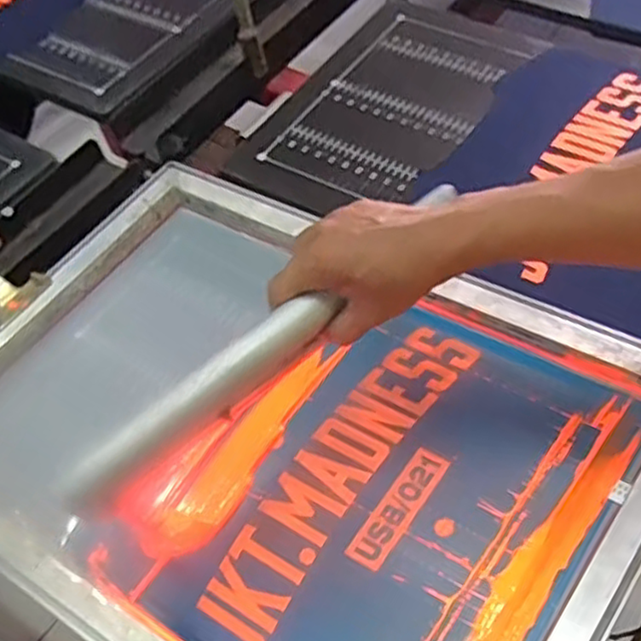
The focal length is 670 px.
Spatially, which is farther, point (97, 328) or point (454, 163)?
point (454, 163)

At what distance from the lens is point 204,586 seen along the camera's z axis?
526 mm

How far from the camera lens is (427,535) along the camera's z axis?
52.1 cm

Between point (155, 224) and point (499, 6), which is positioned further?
point (499, 6)

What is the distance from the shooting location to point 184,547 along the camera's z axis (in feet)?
1.804

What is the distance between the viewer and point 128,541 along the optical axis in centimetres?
56.7

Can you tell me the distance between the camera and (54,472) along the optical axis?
0.625 m

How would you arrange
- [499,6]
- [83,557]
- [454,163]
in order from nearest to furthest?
[83,557]
[454,163]
[499,6]

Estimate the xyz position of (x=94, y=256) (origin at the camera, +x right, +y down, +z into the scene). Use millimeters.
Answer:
(-245, -58, 787)

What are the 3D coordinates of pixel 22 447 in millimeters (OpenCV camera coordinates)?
(-283, 127, 645)

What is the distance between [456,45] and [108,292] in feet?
1.839

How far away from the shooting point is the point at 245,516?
0.561 meters

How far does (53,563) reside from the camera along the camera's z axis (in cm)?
54.6

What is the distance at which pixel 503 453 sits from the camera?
565mm

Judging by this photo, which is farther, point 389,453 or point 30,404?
point 30,404

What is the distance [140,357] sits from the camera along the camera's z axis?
71.1cm

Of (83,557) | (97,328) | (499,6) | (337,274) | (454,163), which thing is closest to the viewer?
(337,274)

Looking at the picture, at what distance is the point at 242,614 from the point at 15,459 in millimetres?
277

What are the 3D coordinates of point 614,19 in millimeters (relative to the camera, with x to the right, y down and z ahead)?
(385, -373, 967)

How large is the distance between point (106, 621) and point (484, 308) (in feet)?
1.398

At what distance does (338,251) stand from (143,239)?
0.430 meters

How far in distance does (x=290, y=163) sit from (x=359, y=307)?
18.01 inches

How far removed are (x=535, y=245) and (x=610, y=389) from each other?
9.15 inches
